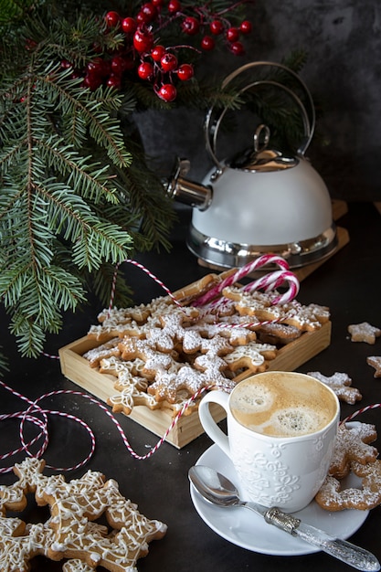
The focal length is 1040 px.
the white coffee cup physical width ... 0.097m
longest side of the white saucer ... 0.131m
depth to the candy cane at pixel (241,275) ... 1.125m
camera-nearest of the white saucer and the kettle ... The white saucer
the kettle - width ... 0.231m
